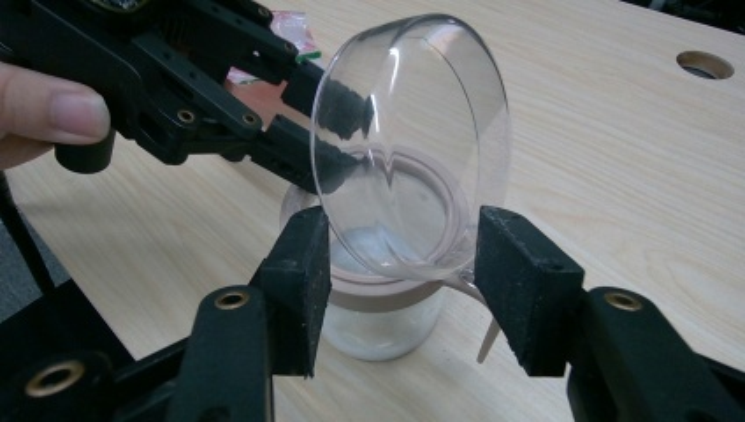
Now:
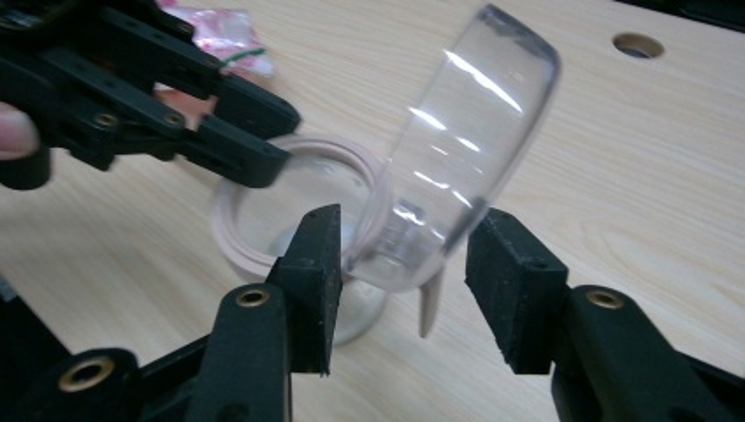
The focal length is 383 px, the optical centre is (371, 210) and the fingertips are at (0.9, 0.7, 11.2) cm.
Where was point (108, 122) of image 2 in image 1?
[187, 119]
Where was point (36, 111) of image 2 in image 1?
[118, 99]
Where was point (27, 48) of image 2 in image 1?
[121, 33]
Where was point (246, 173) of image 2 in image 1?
[311, 178]
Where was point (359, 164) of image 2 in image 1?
[434, 179]
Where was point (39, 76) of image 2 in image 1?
[129, 64]
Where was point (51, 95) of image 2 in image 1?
[137, 84]
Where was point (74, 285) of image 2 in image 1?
[128, 278]
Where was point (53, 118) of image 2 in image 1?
[135, 109]
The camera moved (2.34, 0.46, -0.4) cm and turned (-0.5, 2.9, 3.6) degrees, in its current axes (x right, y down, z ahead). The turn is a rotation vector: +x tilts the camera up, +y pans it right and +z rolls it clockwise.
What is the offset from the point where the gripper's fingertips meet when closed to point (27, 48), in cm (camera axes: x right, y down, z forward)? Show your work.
Same point in image 1: (121, 33)
Lens distortion: small
Corrected for the turn = (121, 33) rotated by (0.5, -2.9, -3.6) degrees = (80, 40)
Shift in x = 80 - 27 = 53 px
Pixels from centre = 80 - 371 = -291 px
Depth = (focal length * move right - pixels from centre * move ahead) / shift = (383 * 2.34 - (-291) * (-0.4)) / 53 = (896.22 - 116.4) / 53 = 779.82 / 53 = 14.7 cm
Right of the camera = (x - centre x) * depth / focal length = (27 - 371) * 14.7 / 383 = -13.2 cm
Down from the camera = (y - centre y) * depth / focal length = (48 - 210) * 14.7 / 383 = -6.2 cm
From the fingertips = (right, down, depth) - fingertips = (-13.2, -6.2, 14.7) - (0.9, 0.7, 11.2) = (-14.1, -6.9, 3.5) cm
If I closed now, would that point be between the fingertips? no
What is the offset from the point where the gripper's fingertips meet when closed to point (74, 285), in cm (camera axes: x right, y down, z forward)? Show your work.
Same point in image 1: (128, 278)
Lens distortion: small
Corrected for the turn = (128, 278) rotated by (0.5, -2.9, -3.6) degrees = (105, 293)
Shift in x = 105 - 74 = 31 px
Pixels from centre = 105 - 371 = -266 px
Depth = (focal length * move right - pixels from centre * move ahead) / shift = (383 * 2.34 - (-266) * (-0.4)) / 31 = (896.22 - 106.4) / 31 = 789.82 / 31 = 25.5 cm
Right of the camera ≈ -20.0 cm
Down from the camera ≈ 5.1 cm
From the fingertips = (right, down, depth) - fingertips = (-20.0, 5.1, 25.5) - (0.9, 0.7, 11.2) = (-20.9, 4.4, 14.3) cm
If I closed now, would that point be between the fingertips? no
